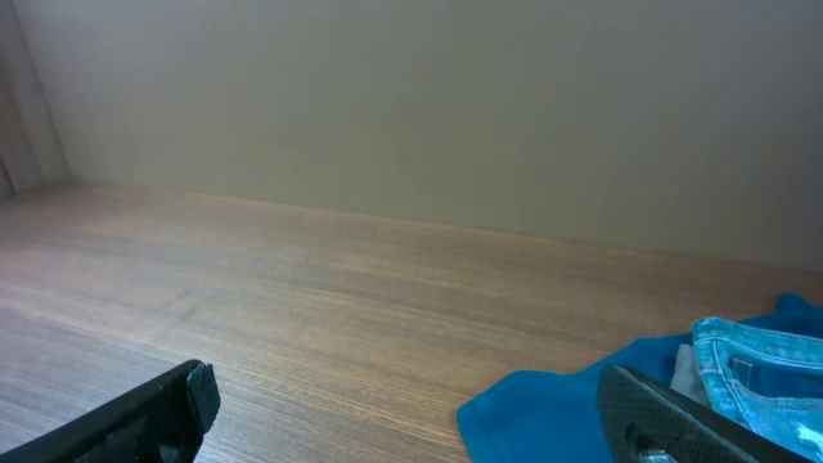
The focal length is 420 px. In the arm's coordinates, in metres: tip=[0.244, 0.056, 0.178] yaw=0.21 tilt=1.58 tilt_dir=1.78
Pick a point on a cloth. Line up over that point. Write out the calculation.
Cloth: pixel (530, 422)
Going straight down, the gripper lands: below the picture
Error right in the picture ≈ 0.085 m
Error up in the picture ≈ 0.141 m
Picture right, in the arm's axes = (cos(yaw), sin(yaw)) = (cos(0.21), sin(0.21)) = (0.978, 0.208)
Picture up, in the arm's axes = (-sin(yaw), cos(yaw)) = (-0.208, 0.978)
Move = error right * picture right + error up * picture up = 0.085 * (0.978, 0.208) + 0.141 * (-0.208, 0.978) = (0.054, 0.156) m
Goal = tip + move = (0.244, 0.056) + (0.054, 0.156) = (0.298, 0.212) m
Length of the move = sqrt(0.054^2 + 0.156^2) = 0.165 m
Lined up already (within 0.02 m)? 0.165 >= 0.02, so no
